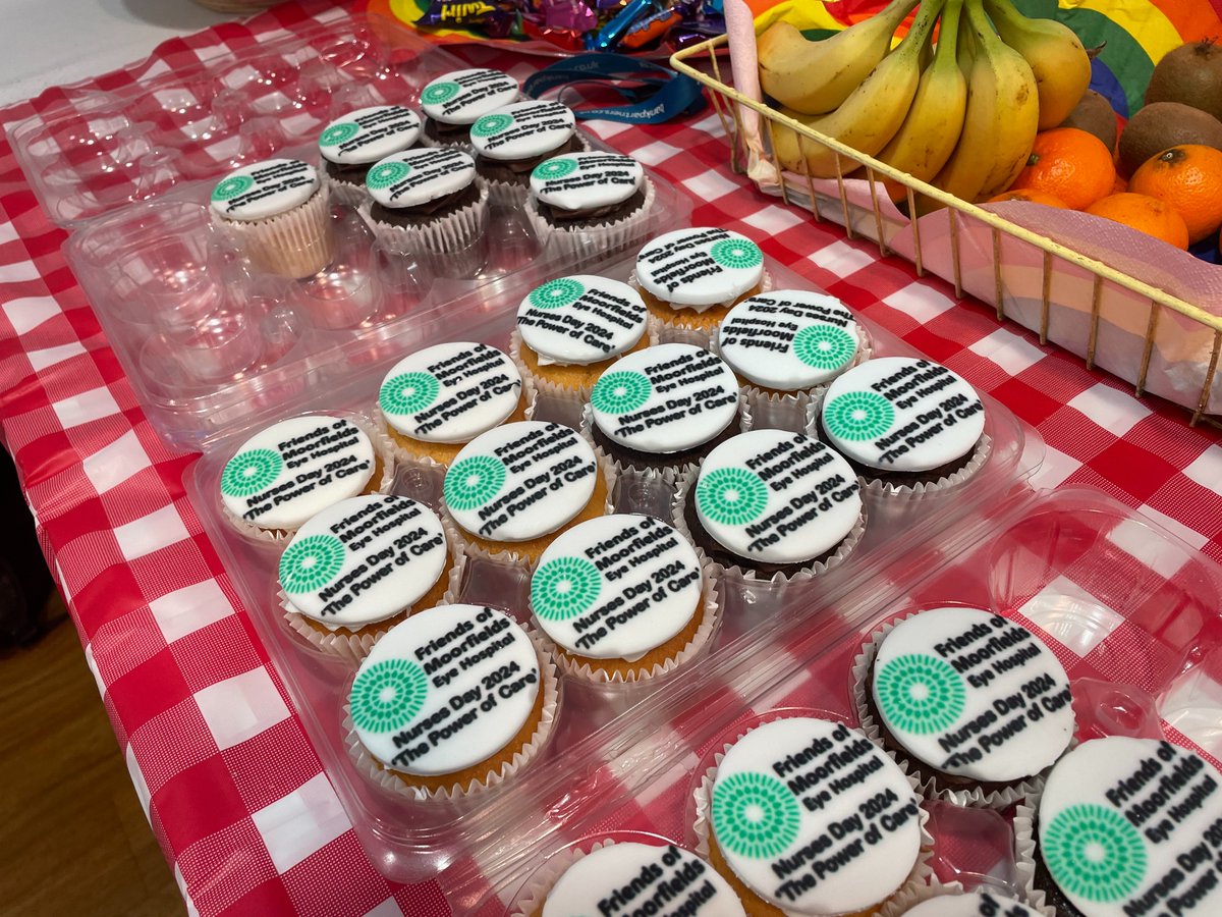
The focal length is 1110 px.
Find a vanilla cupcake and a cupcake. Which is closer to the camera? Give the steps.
Vanilla cupcake: at (277, 216), depth ~ 54.2 cm
Cupcake: at (965, 703), depth ~ 33.2 cm
Compare the depths: 33.2 < 54.2
Answer: cupcake
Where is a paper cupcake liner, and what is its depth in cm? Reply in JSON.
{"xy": [490, 775], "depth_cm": 33.7}
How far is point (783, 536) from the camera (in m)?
0.374
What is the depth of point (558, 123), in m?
0.567
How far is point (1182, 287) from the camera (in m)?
0.389
